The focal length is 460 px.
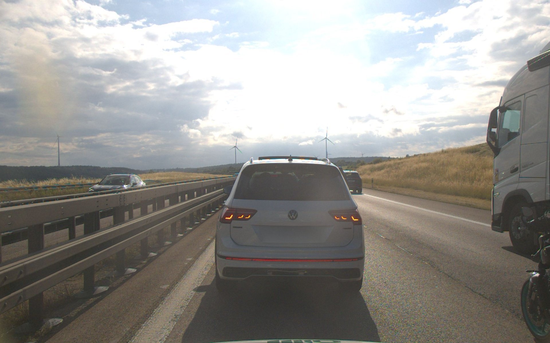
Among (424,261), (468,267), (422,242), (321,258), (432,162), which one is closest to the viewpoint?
(321,258)

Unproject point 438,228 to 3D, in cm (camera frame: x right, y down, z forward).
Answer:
(430, 156, 1252)

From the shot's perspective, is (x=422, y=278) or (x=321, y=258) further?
(x=422, y=278)

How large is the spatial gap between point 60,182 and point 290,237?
35118 millimetres

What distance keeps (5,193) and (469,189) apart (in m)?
29.0

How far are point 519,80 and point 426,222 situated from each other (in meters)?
5.66

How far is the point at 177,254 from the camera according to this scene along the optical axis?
8555mm

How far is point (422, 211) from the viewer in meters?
18.6

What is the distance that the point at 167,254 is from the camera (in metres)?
8.72

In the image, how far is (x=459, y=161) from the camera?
52.8 meters

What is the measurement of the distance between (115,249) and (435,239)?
737 centimetres

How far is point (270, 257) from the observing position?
493 centimetres

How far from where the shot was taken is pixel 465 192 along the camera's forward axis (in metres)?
30.6

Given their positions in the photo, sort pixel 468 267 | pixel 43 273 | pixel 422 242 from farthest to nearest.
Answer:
pixel 422 242 → pixel 468 267 → pixel 43 273

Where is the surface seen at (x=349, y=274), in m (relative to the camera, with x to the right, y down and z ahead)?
(0.76, 1.09, 5.00)

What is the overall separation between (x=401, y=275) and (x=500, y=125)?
4.42 meters

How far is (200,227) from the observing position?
1293cm

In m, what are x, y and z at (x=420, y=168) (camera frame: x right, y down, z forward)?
(18.10, -0.05, 59.57)

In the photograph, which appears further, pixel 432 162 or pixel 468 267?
pixel 432 162

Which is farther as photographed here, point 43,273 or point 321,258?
point 321,258

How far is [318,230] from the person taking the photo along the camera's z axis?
5.35 meters

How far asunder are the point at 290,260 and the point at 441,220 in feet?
36.3

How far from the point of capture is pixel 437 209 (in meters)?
19.4
